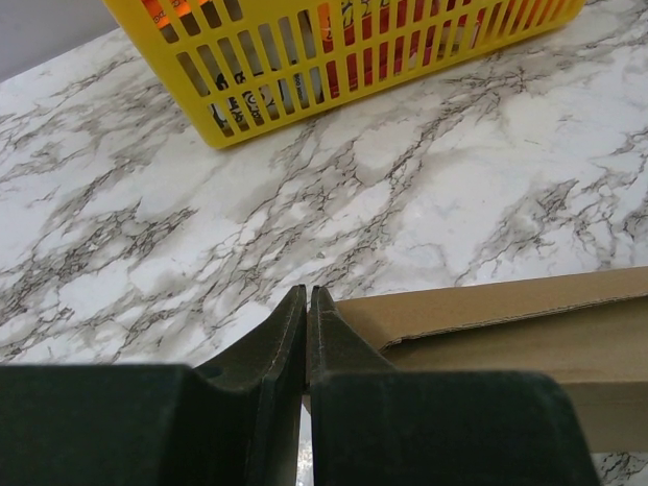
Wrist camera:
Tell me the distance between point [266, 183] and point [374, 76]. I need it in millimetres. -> I'd say 133 mm.
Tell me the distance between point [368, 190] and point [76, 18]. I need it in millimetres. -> I'd say 432 mm.
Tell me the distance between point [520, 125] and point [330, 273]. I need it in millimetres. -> I'd say 211 mm.
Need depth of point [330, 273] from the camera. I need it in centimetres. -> Somewhere near 30.2 cm.
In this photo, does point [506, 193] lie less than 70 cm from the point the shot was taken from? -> yes
